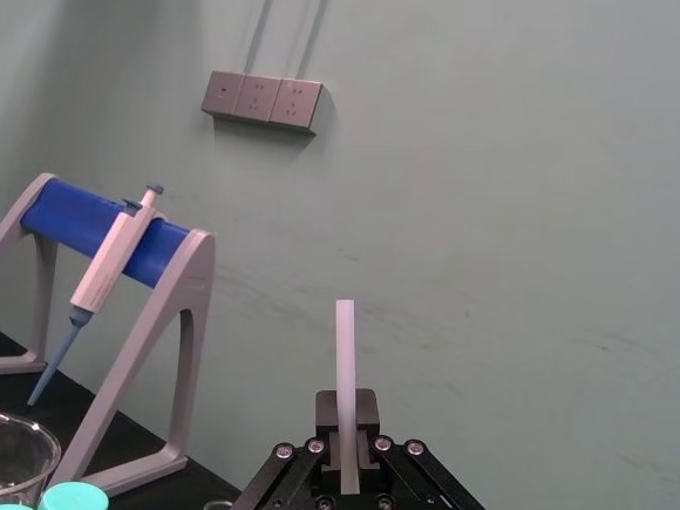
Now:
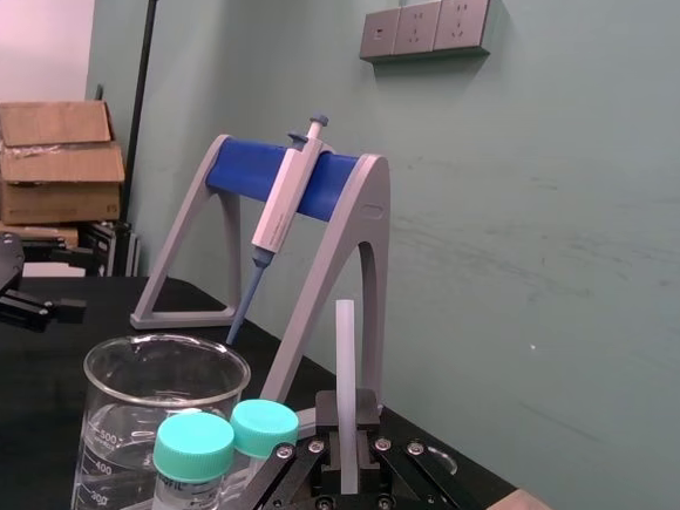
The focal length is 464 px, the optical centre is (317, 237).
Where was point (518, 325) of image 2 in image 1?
[316, 375]
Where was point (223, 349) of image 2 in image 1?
[35, 427]
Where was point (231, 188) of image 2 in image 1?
[51, 234]
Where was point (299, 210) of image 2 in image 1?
[124, 272]
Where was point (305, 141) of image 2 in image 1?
[138, 208]
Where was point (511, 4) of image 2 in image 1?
[337, 98]
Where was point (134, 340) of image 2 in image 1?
out of view
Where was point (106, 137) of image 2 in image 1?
out of view
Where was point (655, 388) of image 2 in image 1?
[412, 430]
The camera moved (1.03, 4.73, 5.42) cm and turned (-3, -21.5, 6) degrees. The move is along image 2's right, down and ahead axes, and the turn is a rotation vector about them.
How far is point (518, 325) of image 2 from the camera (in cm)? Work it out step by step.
Same point in image 1: (316, 375)
Lens distortion: small
Without the rotation = (316, 375) rotated by (3, 21.5, -6) degrees = (512, 348)
Shift in y = 348 - 325 = 23 px
Pixels from centre = 348 - 237 = 111 px
Depth = (focal length × move down - pixels from centre × move ahead) / shift = (464 × 4.73 - 111 × 5.42) / 23 = (2194.72 - 601.62) / 23 = 1593.1 / 23 = 69.3 cm
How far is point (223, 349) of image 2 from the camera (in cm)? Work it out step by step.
Same point in image 1: (35, 427)
Lens distortion: small
Without the rotation = (35, 427) rotated by (3, 21.5, -6) degrees = (256, 393)
Shift in y = 393 - 349 = 44 px
Pixels from centre = 393 - 237 = 156 px
Depth = (focal length × move down - pixels from centre × move ahead) / shift = (464 × 4.73 - 156 × 5.42) / 44 = (2194.72 - 845.52) / 44 = 1349.2 / 44 = 30.7 cm
